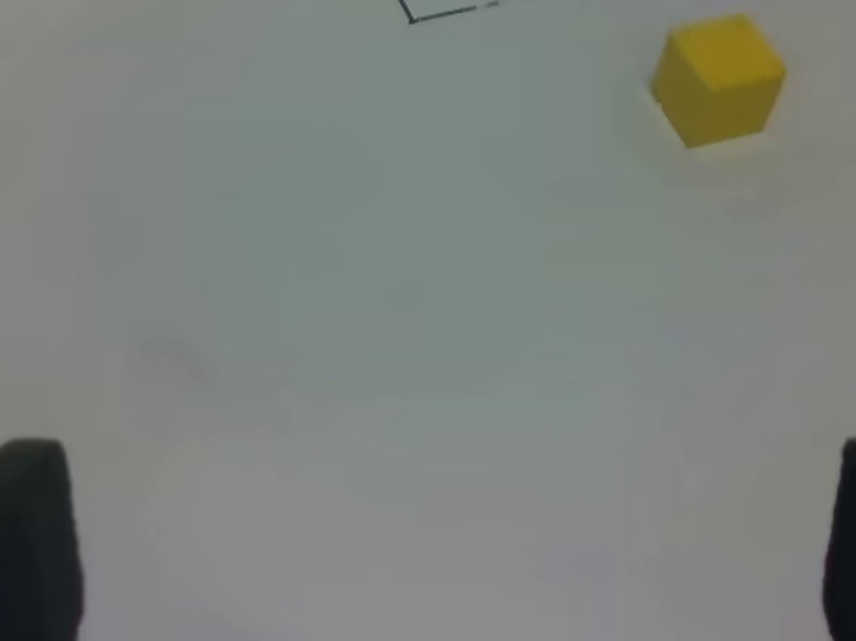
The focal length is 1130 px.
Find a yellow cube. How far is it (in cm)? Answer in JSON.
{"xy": [718, 79], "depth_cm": 49.2}
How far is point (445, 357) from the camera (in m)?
0.44
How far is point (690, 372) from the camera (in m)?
0.45
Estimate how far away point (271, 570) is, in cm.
38.9
